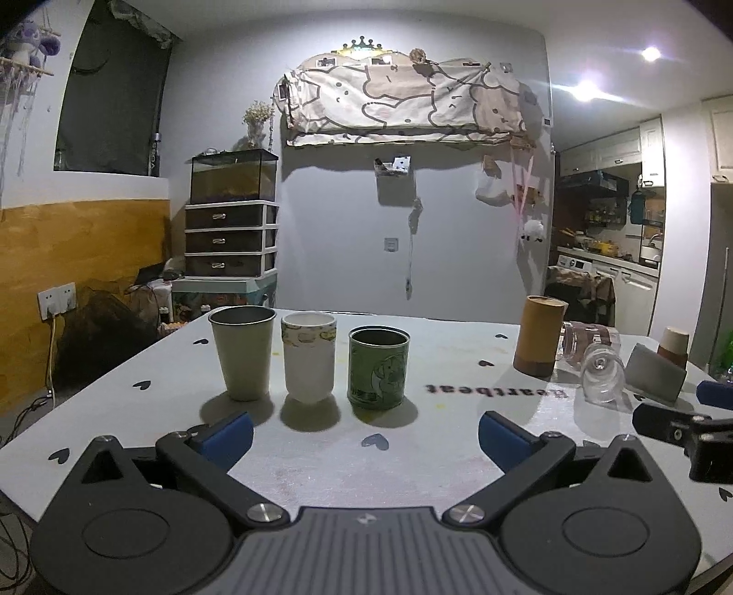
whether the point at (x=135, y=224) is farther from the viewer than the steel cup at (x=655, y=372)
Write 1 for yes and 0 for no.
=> 1
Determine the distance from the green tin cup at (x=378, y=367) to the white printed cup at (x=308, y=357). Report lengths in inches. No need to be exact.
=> 3 inches
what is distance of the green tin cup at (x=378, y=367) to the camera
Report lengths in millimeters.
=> 388 millimeters
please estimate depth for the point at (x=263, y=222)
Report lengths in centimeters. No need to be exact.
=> 113 centimeters
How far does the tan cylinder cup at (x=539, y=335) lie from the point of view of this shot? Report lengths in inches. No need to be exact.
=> 19 inches
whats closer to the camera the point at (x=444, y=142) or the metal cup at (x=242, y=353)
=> the metal cup at (x=242, y=353)
